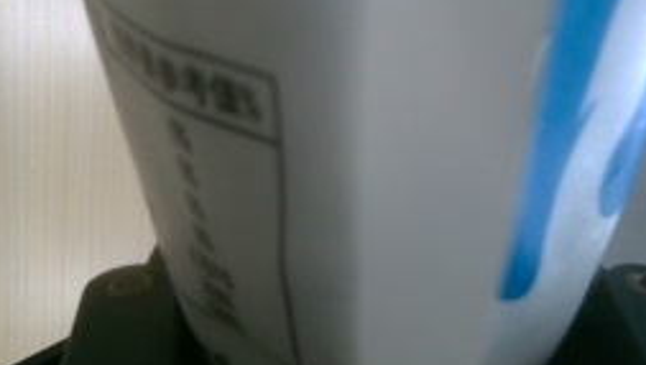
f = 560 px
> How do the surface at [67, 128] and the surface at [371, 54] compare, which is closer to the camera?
The surface at [371, 54].
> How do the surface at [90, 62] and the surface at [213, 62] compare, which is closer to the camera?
The surface at [213, 62].
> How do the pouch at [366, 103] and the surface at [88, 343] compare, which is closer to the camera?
The pouch at [366, 103].
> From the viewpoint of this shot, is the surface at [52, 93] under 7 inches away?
No.
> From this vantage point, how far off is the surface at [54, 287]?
10.8 inches.
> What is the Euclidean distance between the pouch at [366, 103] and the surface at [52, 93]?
9.8 inches.
